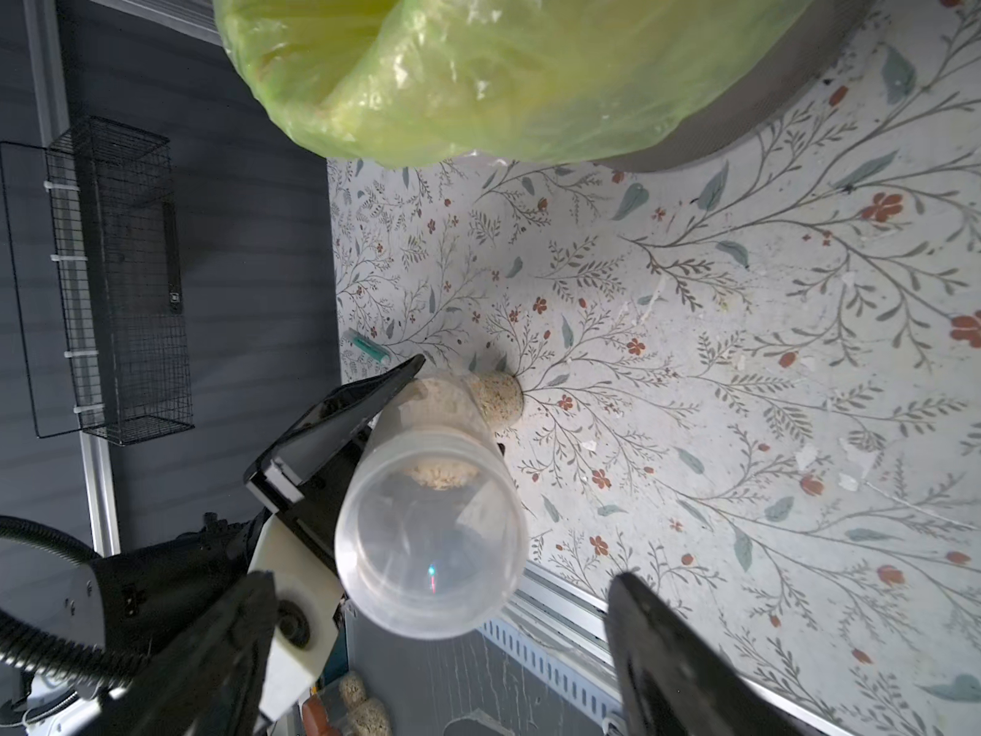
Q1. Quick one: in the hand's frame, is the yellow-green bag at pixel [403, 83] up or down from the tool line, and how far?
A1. It's 10.1 cm up in the gripper's frame.

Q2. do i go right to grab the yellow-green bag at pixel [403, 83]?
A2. No.

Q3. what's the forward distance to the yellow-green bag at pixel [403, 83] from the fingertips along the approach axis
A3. Around 7.4 cm to go.

